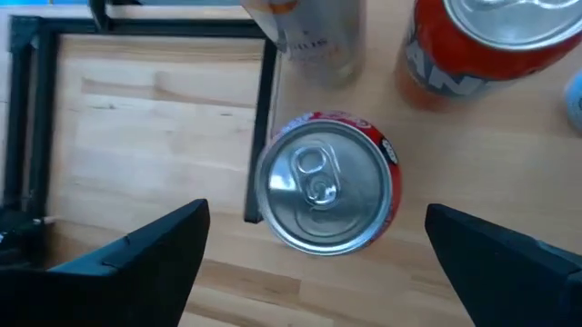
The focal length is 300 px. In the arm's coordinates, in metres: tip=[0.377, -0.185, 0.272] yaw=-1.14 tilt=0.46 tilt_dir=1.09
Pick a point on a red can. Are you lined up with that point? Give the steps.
Red can: pixel (328, 193)
Going straight down, the gripper lands at: (329, 211)
Gap right in the image ~ 0.000 m
Gap up in the image ~ 0.008 m
Image right, in the arm's axes = (cos(yaw), sin(yaw)) = (cos(-1.14), sin(-1.14)) = (0.418, -0.909)
Image up, in the arm's axes = (-sin(yaw), cos(yaw)) = (0.909, 0.418)
Move = gap right * image right + gap up * image up = 0.000 * (0.418, -0.909) + 0.008 * (0.909, 0.418) = (0.007, 0.003) m
New position = tip + move = (0.377, -0.185) + (0.007, 0.003) = (0.384, -0.182) m
Length of the move = sqrt(0.007**2 + 0.003**2) = 0.008 m
Lined up (within 0.02 m)? 0.008 < 0.02, so yes
